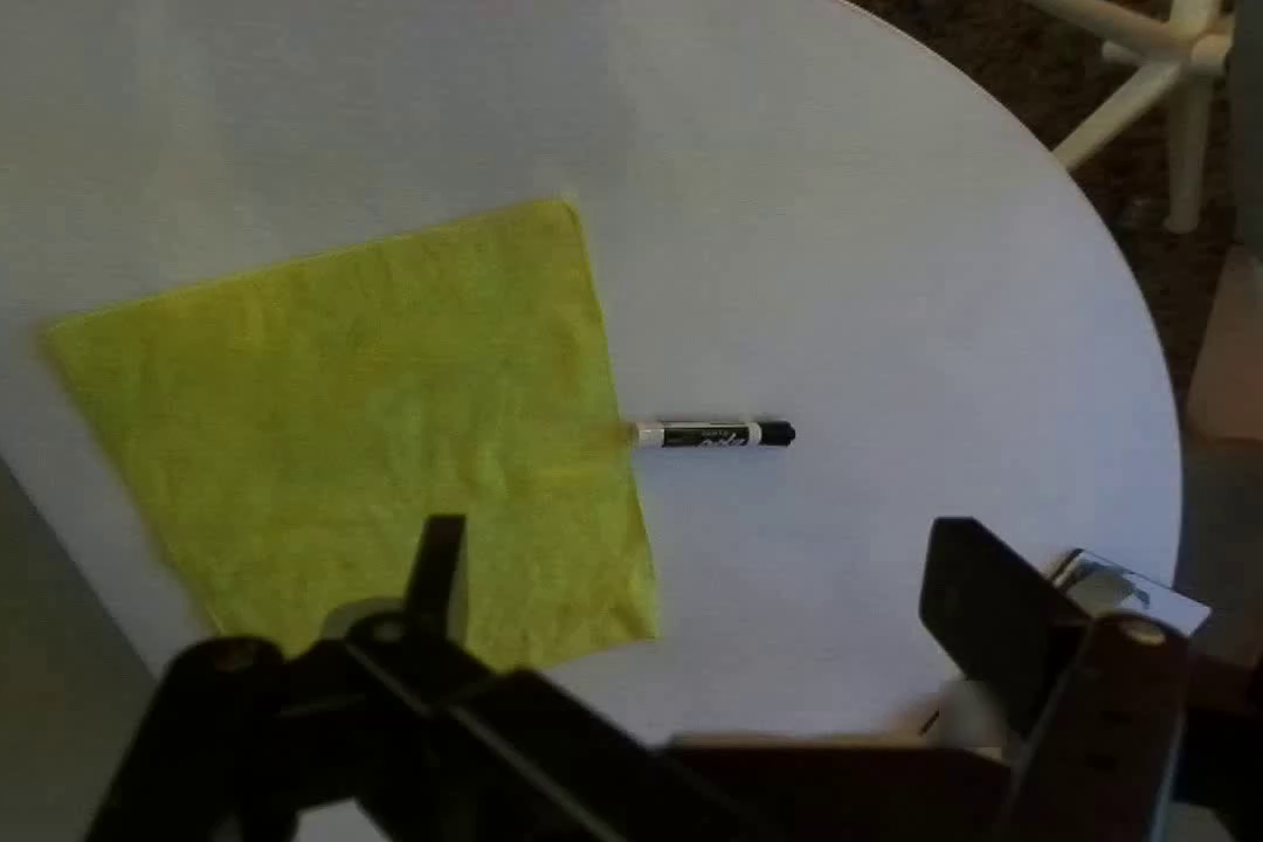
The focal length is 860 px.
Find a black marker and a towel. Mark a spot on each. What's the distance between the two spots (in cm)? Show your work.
Black marker: at (715, 434), depth ≈ 60.1 cm
Towel: at (368, 434), depth ≈ 56.5 cm
Offset in the image plane ≈ 23.5 cm
Depth offset = 60.1 - 56.5 = 3.6 cm
Distance = sqrt(offset in the image plane^2 + depth offset^2) = sqrt(23.5^2 + 3.6^2) = 23.8 cm
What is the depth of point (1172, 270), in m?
1.32
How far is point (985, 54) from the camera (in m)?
1.20
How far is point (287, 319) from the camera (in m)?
0.52
